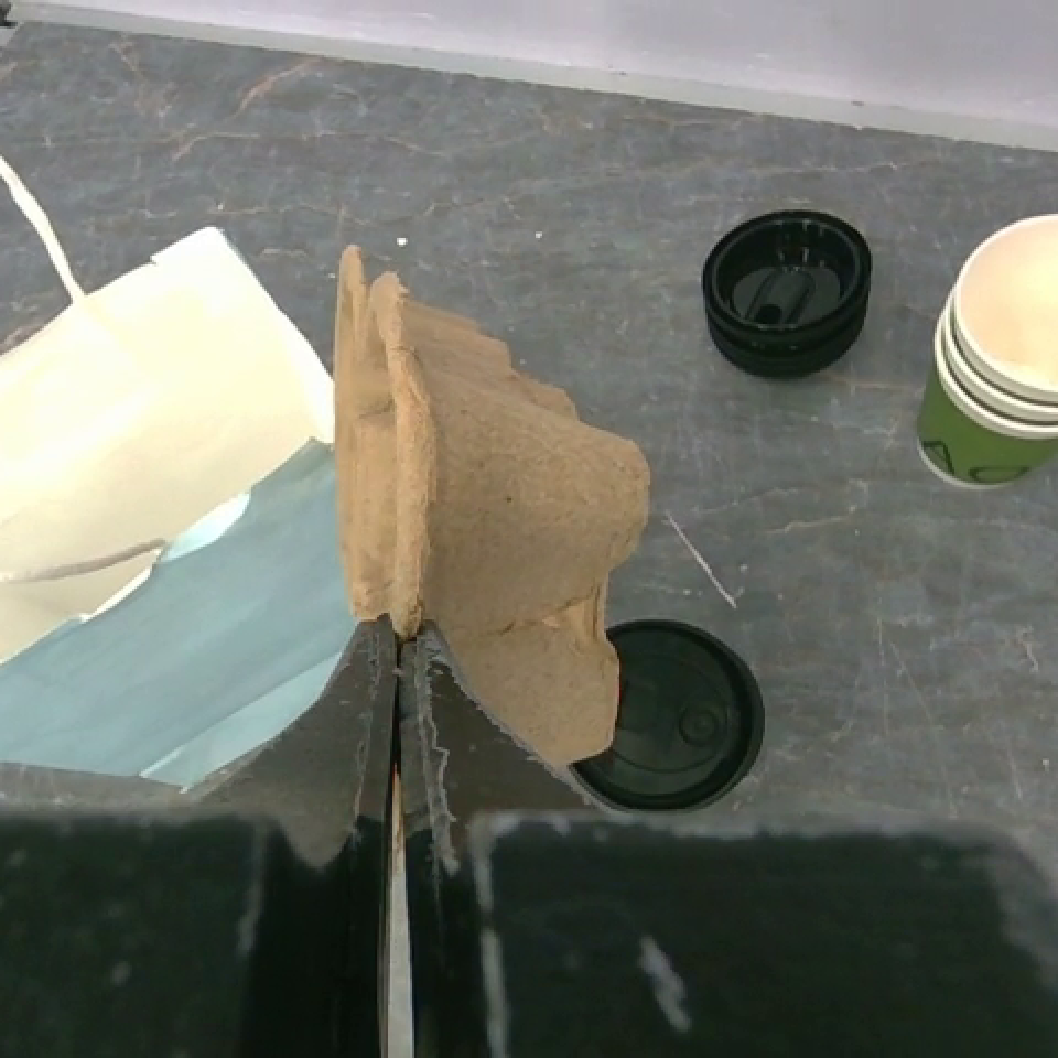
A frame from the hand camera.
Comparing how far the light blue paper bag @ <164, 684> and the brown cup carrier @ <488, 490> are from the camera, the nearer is the brown cup carrier.
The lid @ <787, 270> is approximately 3in in width.
